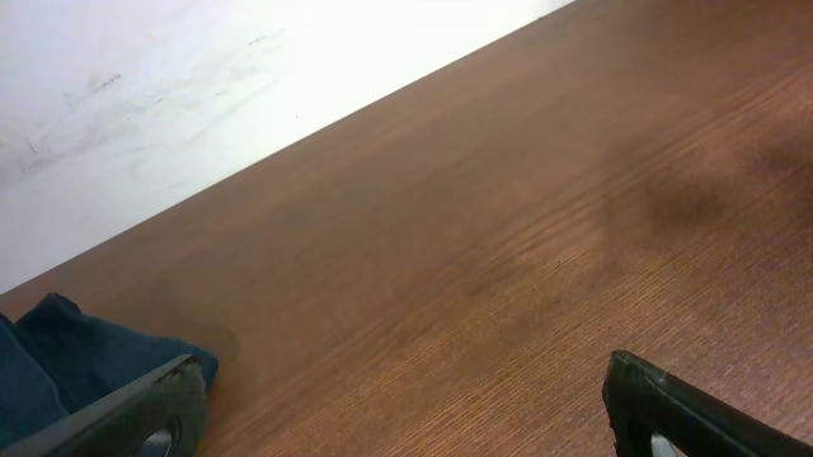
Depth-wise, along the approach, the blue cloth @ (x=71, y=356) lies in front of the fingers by 15.9 cm.
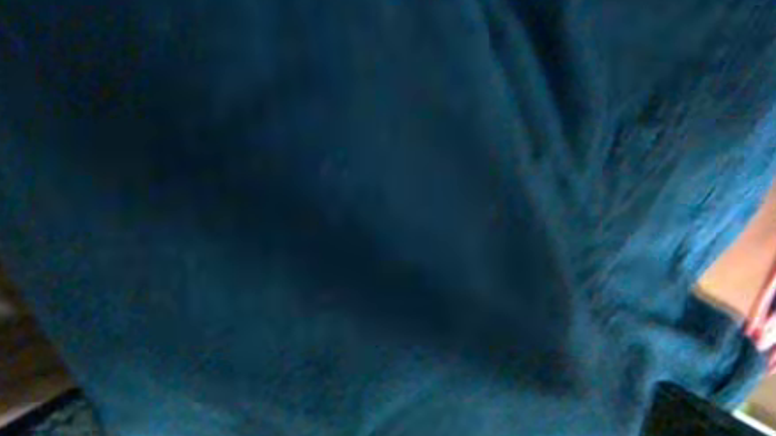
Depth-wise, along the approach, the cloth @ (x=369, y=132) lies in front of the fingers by 2.4 cm.
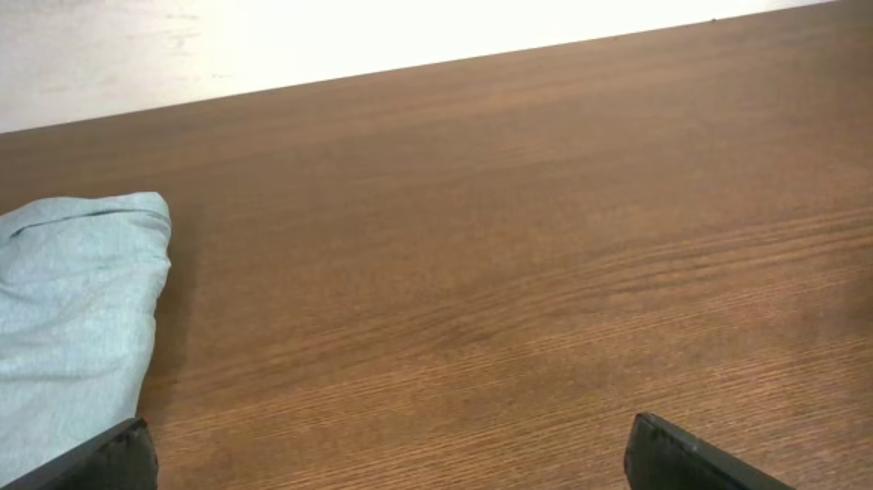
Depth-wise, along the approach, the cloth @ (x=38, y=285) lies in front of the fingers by 19.7 cm.
